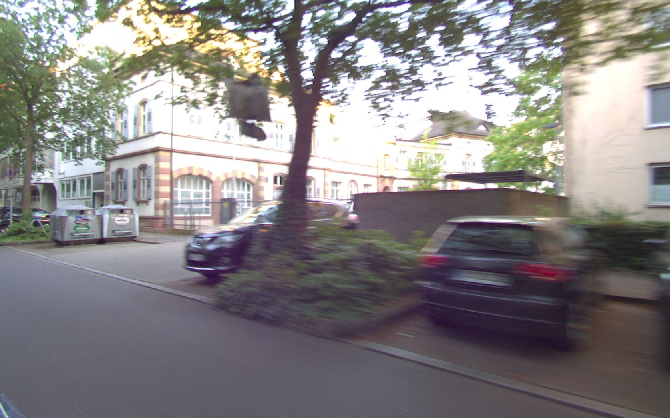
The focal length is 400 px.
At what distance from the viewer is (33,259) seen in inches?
478

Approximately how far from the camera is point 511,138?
3075cm

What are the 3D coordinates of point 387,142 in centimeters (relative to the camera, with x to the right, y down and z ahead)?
(501, -624, 3865)

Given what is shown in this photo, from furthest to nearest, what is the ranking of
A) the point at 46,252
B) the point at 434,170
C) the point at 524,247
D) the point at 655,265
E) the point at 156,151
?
the point at 434,170, the point at 156,151, the point at 46,252, the point at 655,265, the point at 524,247

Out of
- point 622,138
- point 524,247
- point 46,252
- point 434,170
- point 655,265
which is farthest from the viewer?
point 434,170

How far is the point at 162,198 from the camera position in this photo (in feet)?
67.9

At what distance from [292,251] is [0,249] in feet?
51.0

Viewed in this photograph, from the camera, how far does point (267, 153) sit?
26683 mm

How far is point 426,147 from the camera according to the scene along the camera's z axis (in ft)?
127

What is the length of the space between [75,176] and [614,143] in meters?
32.4

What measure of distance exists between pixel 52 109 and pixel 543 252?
20219mm

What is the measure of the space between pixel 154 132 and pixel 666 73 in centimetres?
2088

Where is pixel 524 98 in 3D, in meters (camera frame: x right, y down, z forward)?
(4.34, -2.49, 9.41)

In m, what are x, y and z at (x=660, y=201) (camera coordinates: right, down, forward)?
(11.64, -0.30, 15.01)

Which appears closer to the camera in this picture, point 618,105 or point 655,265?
point 655,265

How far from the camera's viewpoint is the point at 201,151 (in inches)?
893

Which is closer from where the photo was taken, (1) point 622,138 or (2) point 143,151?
(1) point 622,138

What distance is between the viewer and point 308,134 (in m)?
6.61

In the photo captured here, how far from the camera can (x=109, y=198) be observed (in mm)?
24613

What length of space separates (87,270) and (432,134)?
140 ft

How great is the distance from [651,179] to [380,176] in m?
24.1

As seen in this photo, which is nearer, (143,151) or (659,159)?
(659,159)

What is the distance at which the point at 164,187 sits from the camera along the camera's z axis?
68.2 ft
